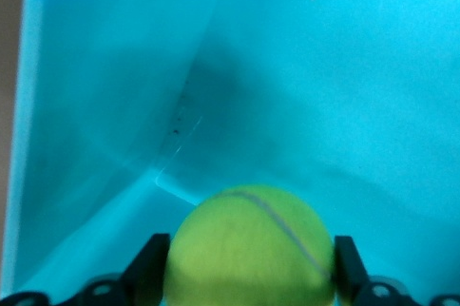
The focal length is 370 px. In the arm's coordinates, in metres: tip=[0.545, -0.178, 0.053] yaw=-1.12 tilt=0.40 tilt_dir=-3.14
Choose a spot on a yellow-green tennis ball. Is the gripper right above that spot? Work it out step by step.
Yellow-green tennis ball: pixel (250, 262)
Where the gripper would land: (275, 179)
Gap right in the picture ≈ 0.005 m, ignoring height (the point only appears left of the landing spot because of the viewpoint)
Gap up in the picture ≈ 0.022 m, ignoring height (the point only appears below the landing spot because of the viewpoint)
Picture right, in the arm's axes = (cos(yaw), sin(yaw)) = (cos(-1.12), sin(-1.12)) = (0.436, -0.900)
Picture up, in the arm's axes = (-sin(yaw), cos(yaw)) = (0.900, 0.436)
Move = gap right * picture right + gap up * picture up = 0.005 * (0.436, -0.900) + 0.022 * (0.900, 0.436) = (0.022, 0.005) m
Target = tip + move = (0.545, -0.178) + (0.022, 0.005) = (0.567, -0.173) m
Distance to move = sqrt(0.022^2 + 0.005^2) = 0.023 m
Lined up (within 0.02 m)? 0.023 >= 0.02, so no
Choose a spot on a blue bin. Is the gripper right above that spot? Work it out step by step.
Blue bin: pixel (364, 50)
Where the gripper would land: (275, 179)
Gap right in the picture ≈ 0.042 m
Gap up in the picture ≈ 0.077 m
Picture right, in the arm's axes = (cos(yaw), sin(yaw)) = (cos(-1.12), sin(-1.12)) = (0.436, -0.900)
Picture up, in the arm's axes = (-sin(yaw), cos(yaw)) = (0.900, 0.436)
Move = gap right * picture right + gap up * picture up = 0.042 * (0.436, -0.900) + 0.077 * (0.900, 0.436) = (0.088, -0.004) m
Target = tip + move = (0.545, -0.178) + (0.088, -0.004) = (0.633, -0.182) m
Distance to move = sqrt(0.088^2 + (-0.004)^2) = 0.088 m
Lined up (within 0.02 m)? 0.088 >= 0.02, so no
